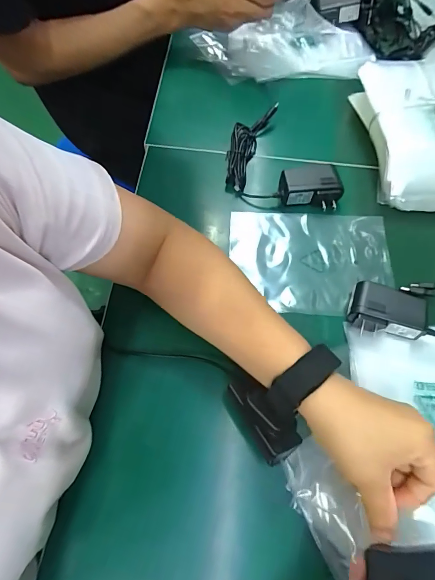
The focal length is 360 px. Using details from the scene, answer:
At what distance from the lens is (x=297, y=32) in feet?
1.872

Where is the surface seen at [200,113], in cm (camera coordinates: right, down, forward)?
(-2.6, -28.1, 56.9)

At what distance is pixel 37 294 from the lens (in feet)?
0.737

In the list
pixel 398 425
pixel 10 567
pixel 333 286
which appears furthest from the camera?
pixel 333 286

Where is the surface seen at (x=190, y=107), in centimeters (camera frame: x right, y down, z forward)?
(-4.3, -29.1, 57.0)

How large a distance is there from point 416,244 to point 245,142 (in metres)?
0.268

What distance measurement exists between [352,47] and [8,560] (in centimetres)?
74.4

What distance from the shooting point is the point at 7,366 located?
20.5 centimetres

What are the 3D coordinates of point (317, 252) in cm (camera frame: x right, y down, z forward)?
(11.8, -4.5, 42.0)

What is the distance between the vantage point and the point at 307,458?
32.1 centimetres

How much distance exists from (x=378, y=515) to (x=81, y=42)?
1.998ft

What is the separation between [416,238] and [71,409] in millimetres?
458

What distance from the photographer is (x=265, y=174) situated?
0.471 metres

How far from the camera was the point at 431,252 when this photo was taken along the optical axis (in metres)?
0.481

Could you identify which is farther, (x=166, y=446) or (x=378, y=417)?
(x=166, y=446)

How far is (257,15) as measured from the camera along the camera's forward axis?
1.630 ft

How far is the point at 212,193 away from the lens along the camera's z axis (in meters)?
0.488

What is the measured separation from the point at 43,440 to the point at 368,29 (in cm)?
70.0

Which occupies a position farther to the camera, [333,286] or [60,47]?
[60,47]

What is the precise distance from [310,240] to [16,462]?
35.3cm

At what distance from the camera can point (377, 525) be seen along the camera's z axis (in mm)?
247

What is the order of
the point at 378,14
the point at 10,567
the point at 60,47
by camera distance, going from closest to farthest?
the point at 10,567 → the point at 60,47 → the point at 378,14
